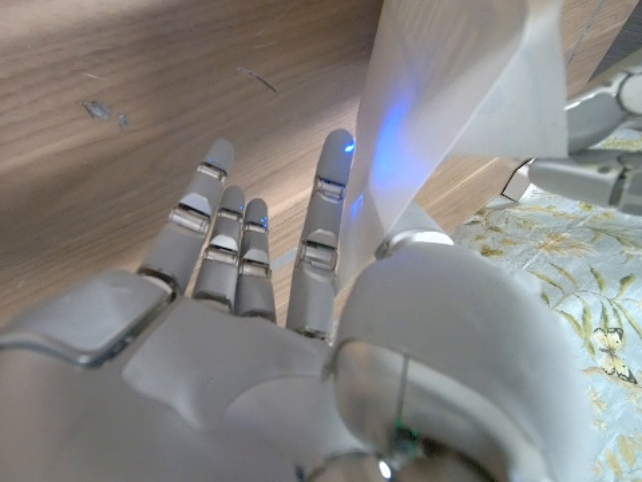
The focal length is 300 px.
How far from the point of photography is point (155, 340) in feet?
0.197

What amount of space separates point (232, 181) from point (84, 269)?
0.129m

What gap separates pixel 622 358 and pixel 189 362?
717mm

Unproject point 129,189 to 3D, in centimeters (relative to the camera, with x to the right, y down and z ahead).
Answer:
(-13.5, -3.3, 19.4)

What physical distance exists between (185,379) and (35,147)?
176 mm

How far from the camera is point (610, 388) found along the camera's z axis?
51.7 cm

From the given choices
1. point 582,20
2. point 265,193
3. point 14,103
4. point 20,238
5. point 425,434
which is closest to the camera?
point 425,434

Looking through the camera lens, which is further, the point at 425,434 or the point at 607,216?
the point at 607,216

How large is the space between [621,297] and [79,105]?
0.798 meters

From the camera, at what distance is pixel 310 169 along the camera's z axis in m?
0.310

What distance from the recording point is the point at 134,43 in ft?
0.512

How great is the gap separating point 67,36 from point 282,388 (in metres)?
0.187

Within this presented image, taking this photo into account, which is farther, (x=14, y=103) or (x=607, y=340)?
(x=607, y=340)

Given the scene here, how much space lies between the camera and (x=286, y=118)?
25.5 cm

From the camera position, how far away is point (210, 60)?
18.9cm

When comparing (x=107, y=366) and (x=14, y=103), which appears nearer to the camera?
(x=107, y=366)

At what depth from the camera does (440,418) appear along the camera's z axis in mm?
50

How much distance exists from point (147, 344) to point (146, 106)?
0.169m

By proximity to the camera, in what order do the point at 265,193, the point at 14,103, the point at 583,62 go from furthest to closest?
1. the point at 583,62
2. the point at 265,193
3. the point at 14,103

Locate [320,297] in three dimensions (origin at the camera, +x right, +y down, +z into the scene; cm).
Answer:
(-0.1, 1.9, 10.7)

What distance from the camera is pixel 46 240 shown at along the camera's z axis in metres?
0.174

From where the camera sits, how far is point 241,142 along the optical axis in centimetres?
23.6

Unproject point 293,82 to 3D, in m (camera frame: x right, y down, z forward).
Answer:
(-0.023, -0.116, 0.240)
